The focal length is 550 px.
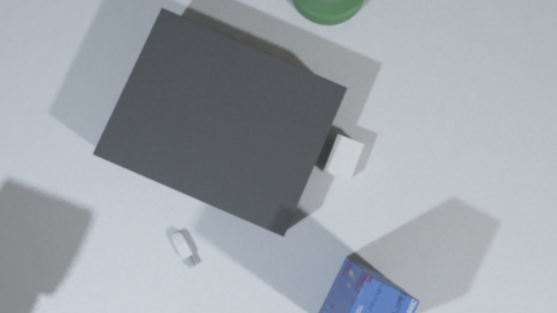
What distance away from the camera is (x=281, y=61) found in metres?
0.682

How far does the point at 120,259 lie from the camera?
740 millimetres

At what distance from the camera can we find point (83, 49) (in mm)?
759

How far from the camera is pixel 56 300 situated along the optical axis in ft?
2.413

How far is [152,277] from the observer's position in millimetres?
738

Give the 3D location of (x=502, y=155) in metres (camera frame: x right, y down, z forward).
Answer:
(0.310, -0.002, 0.753)

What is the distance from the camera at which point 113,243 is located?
2.431 feet

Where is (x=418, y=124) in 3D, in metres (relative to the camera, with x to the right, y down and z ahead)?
(0.193, -0.045, 0.755)

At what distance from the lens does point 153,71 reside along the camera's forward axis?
68.0 centimetres

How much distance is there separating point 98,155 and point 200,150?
0.398ft

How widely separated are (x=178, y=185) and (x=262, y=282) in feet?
0.586

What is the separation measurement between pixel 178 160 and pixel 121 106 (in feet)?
0.313

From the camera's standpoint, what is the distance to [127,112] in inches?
26.61

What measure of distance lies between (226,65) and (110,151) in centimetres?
17.4

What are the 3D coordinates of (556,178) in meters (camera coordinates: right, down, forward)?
(0.385, 0.030, 0.751)

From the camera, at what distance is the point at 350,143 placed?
28.35 inches

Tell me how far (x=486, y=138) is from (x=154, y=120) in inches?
17.60
